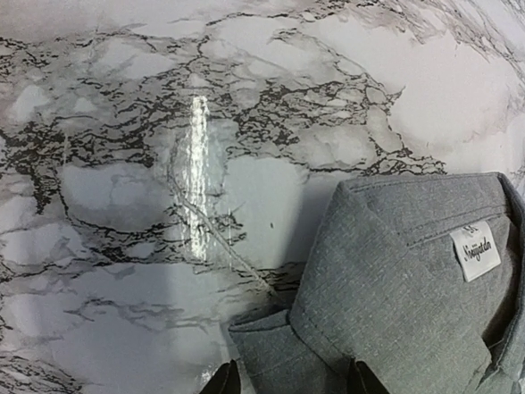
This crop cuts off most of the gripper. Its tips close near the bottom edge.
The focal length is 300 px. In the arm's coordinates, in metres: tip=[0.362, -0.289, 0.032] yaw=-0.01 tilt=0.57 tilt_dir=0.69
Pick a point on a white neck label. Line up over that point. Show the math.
White neck label: pixel (475, 246)
Where the gripper would land: (294, 377)
Gap right in the picture ≈ 0.089 m
Gap up in the picture ≈ 0.038 m
Picture right, in the arm's axes = (cos(yaw), sin(yaw)) = (cos(-0.01), sin(-0.01)) = (1.000, -0.010)
Picture up, in the arm's axes = (-sin(yaw), cos(yaw)) = (0.010, 1.000)
Move = gap right · picture right + gap up · picture up = 0.089 · (1.000, -0.010) + 0.038 · (0.010, 1.000) = (0.089, 0.037) m
New position = tip + move = (0.362, -0.289) + (0.089, 0.037) = (0.451, -0.252) m
Length of the move = √(0.089² + 0.037²) = 0.096 m
Lined up already (within 0.02 m)? 0.096 ≥ 0.02, so no
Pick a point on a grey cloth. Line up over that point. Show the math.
Grey cloth: pixel (386, 299)
Where the gripper would land: (294, 377)
Gap right in the picture ≈ 0.028 m
Gap up in the picture ≈ 0.027 m
Picture right, in the arm's axes = (cos(yaw), sin(yaw)) = (cos(-0.01), sin(-0.01)) = (1.000, -0.010)
Picture up, in the arm's axes = (-sin(yaw), cos(yaw)) = (0.010, 1.000)
Move = gap right · picture right + gap up · picture up = 0.028 · (1.000, -0.010) + 0.027 · (0.010, 1.000) = (0.028, 0.027) m
New position = tip + move = (0.362, -0.289) + (0.028, 0.027) = (0.390, -0.262) m
Length of the move = √(0.028² + 0.027²) = 0.039 m
Lined up already (within 0.02 m)? 0.039 ≥ 0.02, so no
